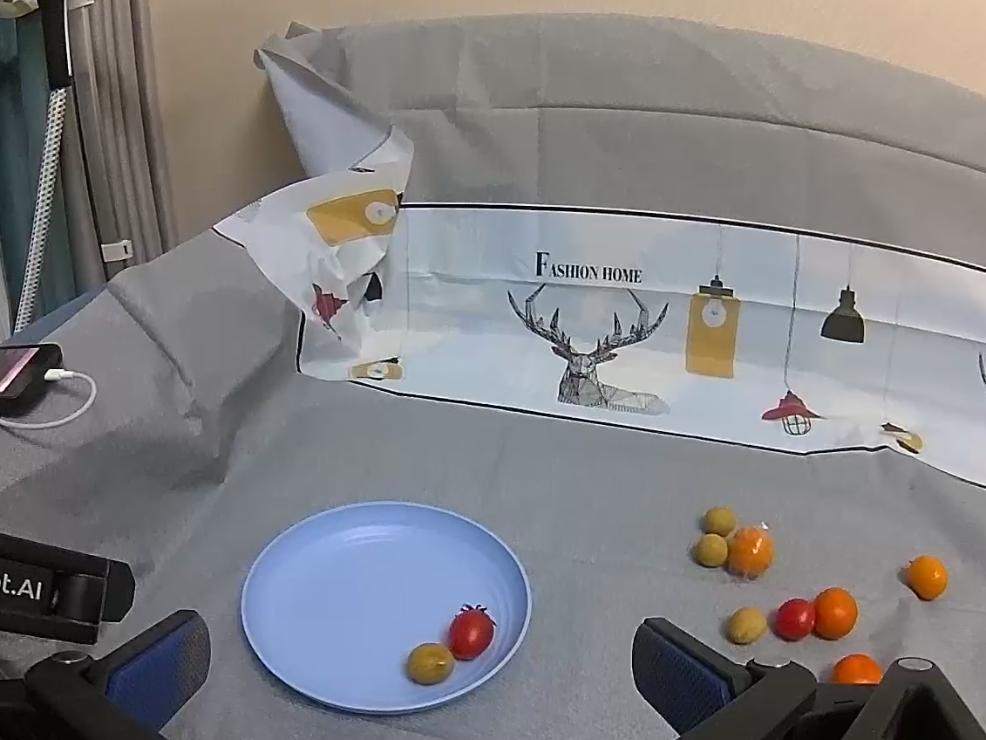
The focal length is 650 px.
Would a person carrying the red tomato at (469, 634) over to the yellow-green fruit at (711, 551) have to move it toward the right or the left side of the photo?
Right
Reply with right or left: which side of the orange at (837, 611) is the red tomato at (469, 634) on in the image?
Left
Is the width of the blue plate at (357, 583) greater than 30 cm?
No
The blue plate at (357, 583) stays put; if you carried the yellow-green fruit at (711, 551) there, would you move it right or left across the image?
Left
